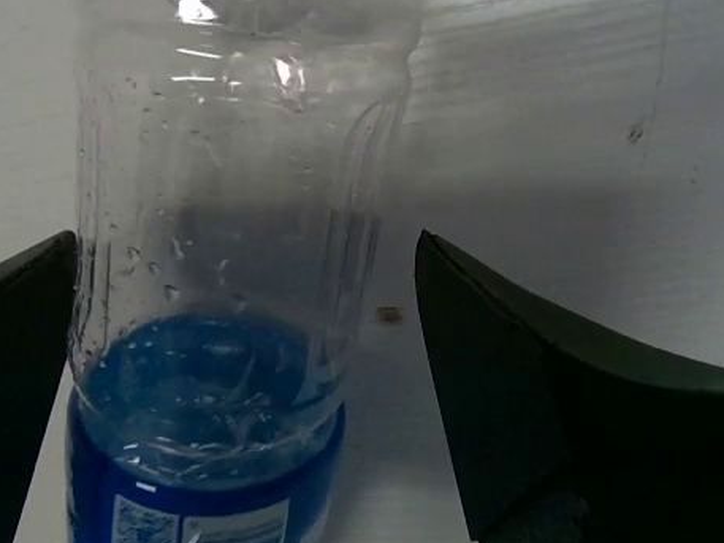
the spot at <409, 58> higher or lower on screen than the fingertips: Higher.
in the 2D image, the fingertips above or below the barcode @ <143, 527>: Above.
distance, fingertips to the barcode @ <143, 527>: 6.2 centimetres.
